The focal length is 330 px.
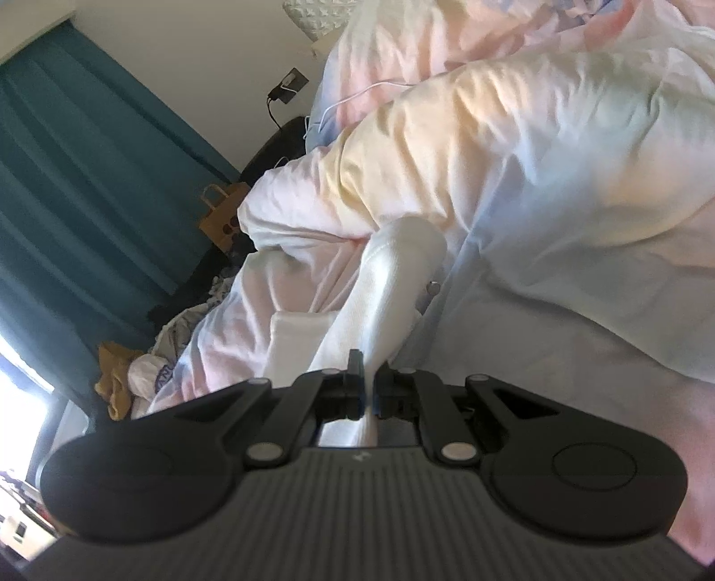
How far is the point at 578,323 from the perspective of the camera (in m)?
0.148

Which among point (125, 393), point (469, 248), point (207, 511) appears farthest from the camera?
point (125, 393)

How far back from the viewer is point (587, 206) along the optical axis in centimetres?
17.8

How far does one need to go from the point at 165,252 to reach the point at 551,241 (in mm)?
1541

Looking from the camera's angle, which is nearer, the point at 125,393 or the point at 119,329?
the point at 125,393

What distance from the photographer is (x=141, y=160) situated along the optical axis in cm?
129.3

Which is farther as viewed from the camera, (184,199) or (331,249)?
(184,199)

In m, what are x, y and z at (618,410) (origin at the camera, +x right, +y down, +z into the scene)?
(0.111, 0.056, 0.107)

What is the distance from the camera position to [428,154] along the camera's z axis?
0.261 meters

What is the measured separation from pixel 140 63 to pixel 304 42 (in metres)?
0.975

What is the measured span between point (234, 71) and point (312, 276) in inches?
53.40

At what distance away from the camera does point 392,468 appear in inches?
2.11

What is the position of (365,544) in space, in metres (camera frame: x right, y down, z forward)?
(0.000, 0.037, 0.036)

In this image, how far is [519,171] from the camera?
223 mm

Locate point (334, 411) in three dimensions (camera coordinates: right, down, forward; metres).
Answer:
(-0.009, 0.039, 0.095)

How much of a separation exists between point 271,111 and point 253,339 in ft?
4.336

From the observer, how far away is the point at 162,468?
0.046m

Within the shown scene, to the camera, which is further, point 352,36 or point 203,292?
point 203,292

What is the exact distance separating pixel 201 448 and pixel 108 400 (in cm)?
117.6

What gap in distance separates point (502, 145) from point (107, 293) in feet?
4.895

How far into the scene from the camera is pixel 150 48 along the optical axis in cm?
109.0

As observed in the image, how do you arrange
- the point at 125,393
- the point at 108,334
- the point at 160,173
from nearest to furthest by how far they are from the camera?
1. the point at 125,393
2. the point at 108,334
3. the point at 160,173

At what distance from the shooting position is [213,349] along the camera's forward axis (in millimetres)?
364
